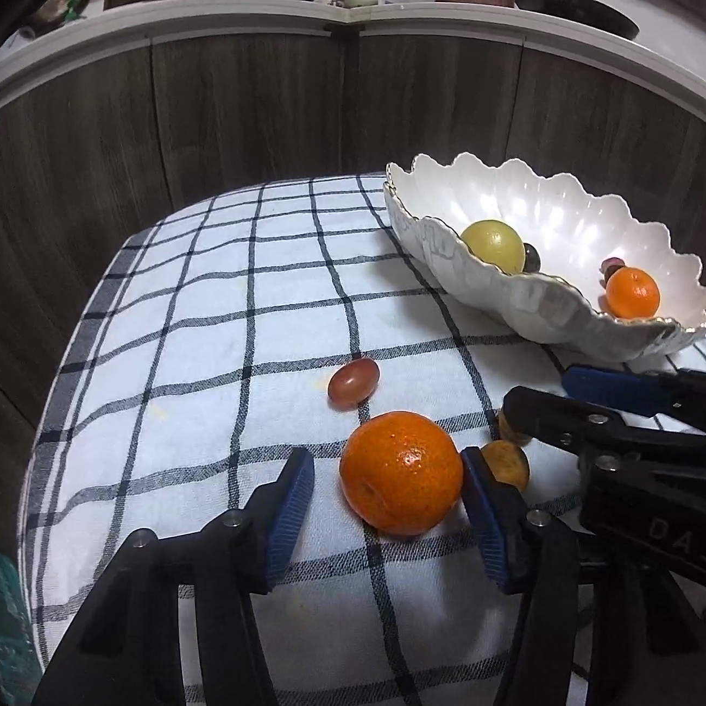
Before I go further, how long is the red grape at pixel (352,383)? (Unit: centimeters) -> 3.0
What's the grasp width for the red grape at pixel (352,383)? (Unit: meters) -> 0.019
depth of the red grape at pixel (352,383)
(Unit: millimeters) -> 154
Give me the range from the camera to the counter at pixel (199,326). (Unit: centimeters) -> 18.6
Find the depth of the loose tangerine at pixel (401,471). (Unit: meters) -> 0.097
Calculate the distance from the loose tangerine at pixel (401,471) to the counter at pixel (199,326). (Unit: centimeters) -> 16.2
